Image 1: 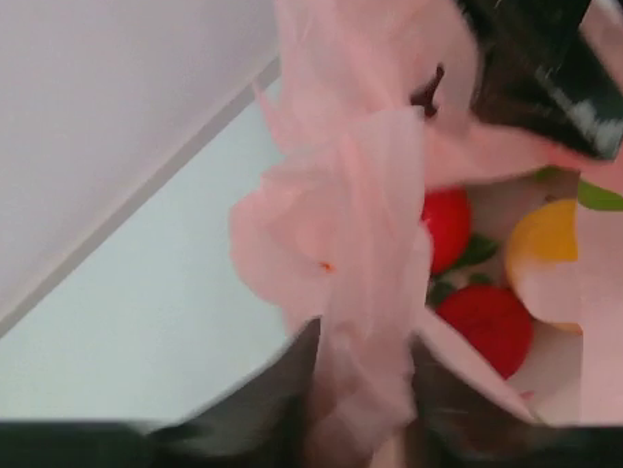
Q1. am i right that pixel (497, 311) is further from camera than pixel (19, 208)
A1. no

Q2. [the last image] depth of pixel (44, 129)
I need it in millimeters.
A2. about 476 mm

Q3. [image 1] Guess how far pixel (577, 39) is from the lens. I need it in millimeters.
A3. about 160 mm

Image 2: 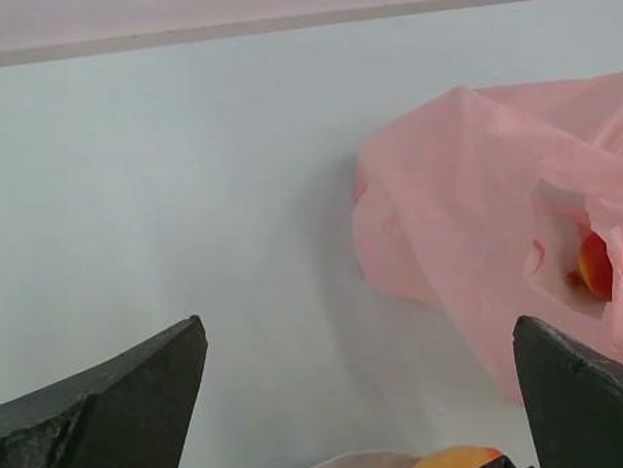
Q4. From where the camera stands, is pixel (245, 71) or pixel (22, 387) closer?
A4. pixel (22, 387)

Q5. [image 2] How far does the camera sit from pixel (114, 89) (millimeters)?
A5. about 530 mm

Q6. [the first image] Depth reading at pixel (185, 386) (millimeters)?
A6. about 482 mm

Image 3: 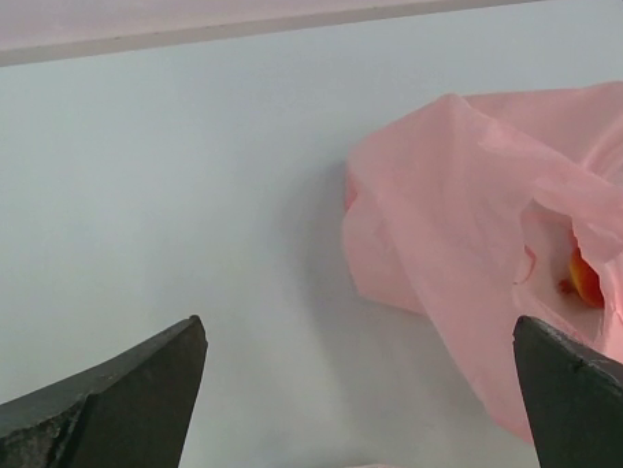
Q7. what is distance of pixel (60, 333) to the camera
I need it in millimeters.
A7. about 410 mm

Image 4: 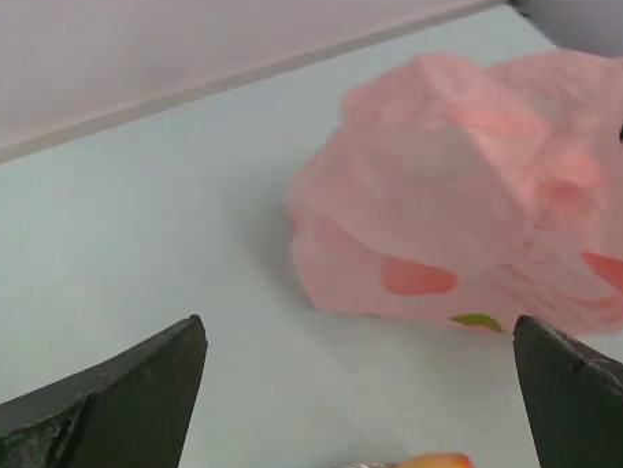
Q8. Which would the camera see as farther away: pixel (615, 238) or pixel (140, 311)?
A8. pixel (140, 311)

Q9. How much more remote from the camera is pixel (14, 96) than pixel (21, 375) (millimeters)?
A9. about 112 mm

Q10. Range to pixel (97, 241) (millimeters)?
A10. about 545 mm

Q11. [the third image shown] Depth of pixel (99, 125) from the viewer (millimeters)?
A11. about 502 mm

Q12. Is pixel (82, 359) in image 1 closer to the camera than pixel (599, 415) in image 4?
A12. no

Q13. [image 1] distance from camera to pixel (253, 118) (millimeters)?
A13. about 523 mm

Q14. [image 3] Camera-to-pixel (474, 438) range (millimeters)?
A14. about 424 mm

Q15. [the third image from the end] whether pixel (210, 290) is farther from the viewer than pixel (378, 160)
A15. yes

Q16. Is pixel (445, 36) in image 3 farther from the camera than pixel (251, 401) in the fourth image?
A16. yes

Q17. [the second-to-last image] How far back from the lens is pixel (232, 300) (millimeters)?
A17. about 445 mm

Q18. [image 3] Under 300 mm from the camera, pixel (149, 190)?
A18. no

